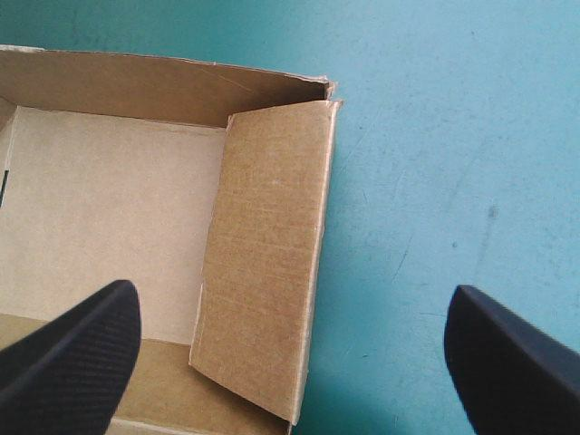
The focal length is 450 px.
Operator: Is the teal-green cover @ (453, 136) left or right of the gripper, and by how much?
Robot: Right 12.7 centimetres.
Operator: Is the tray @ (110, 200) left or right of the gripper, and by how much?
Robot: Left 15.0 centimetres.
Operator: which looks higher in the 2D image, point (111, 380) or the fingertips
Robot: The fingertips.
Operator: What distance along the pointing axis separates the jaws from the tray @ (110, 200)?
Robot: 24.3 centimetres.
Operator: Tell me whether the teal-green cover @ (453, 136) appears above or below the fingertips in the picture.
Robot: Above.
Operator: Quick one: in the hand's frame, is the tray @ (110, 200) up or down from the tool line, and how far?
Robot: Down 6.2 centimetres.
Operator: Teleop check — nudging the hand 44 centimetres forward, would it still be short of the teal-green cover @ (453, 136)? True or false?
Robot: False.
